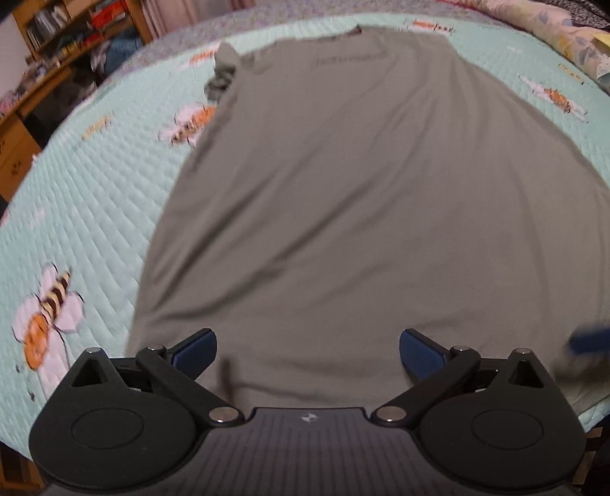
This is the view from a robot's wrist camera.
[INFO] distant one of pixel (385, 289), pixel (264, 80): Pixel (264, 80).
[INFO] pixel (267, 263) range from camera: 19.7 cm.
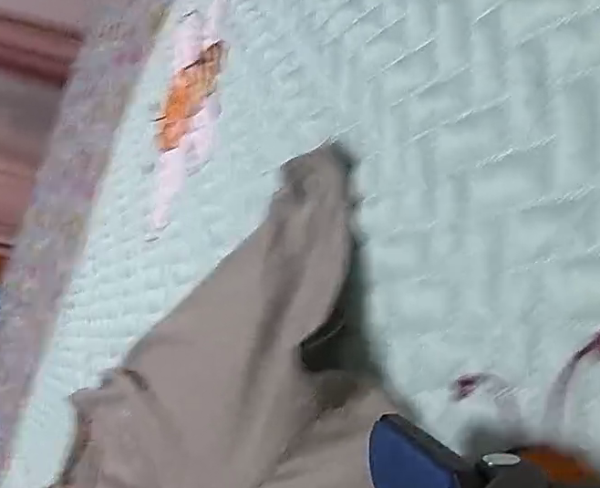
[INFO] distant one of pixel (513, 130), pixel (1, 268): Pixel (1, 268).
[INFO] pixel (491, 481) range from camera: 8.9 cm.
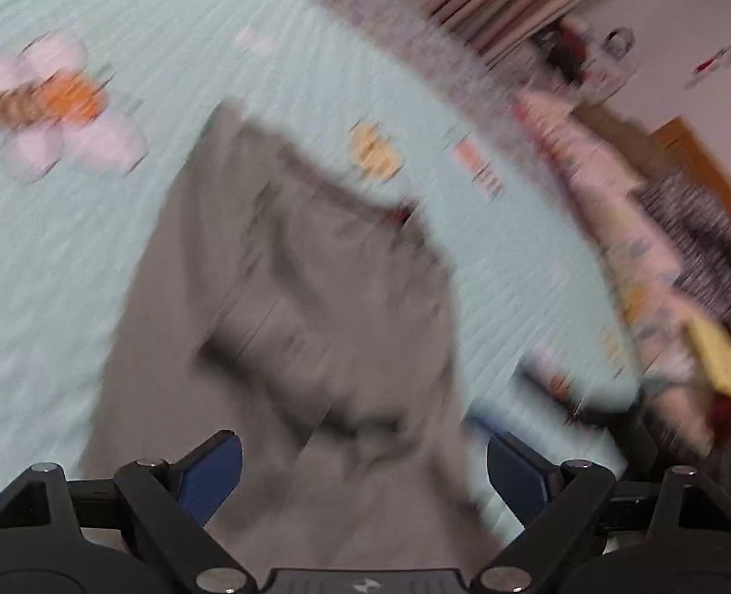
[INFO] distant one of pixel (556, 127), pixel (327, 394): Pixel (556, 127).
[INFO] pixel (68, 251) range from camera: 20.5 cm.
